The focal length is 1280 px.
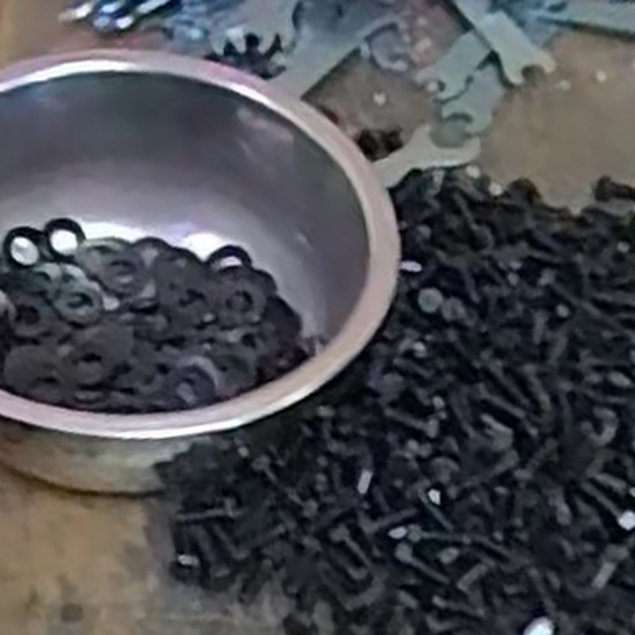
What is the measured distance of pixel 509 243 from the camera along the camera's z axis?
1.671ft

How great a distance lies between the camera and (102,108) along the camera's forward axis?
46.5 cm

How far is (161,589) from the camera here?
403mm

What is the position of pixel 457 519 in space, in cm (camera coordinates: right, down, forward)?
(4.6, 6.7, 42.7)

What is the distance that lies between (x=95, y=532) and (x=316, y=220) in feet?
0.470

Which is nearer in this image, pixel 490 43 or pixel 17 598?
pixel 17 598

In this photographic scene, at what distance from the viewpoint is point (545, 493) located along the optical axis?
17.29 inches

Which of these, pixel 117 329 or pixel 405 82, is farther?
pixel 405 82

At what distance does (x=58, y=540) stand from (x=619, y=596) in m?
0.181

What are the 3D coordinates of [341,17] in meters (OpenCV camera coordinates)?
(0.010, -0.141, 0.624)

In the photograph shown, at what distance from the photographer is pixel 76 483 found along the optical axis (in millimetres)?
404

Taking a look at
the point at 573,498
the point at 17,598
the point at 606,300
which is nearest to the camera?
the point at 17,598

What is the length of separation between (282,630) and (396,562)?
0.044 metres

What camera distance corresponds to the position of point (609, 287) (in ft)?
1.696

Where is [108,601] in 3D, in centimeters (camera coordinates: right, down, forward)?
(-6.6, 9.0, 39.9)

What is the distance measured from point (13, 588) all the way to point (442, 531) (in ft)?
0.461

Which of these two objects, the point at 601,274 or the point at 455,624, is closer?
the point at 455,624

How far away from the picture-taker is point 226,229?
49.2 centimetres

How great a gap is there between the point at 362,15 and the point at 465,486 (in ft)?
0.919

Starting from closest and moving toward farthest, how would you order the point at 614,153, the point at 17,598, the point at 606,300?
the point at 17,598, the point at 606,300, the point at 614,153

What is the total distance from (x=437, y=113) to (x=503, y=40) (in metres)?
0.070

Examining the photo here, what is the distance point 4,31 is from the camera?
60.2cm

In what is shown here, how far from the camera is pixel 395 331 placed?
0.458 metres
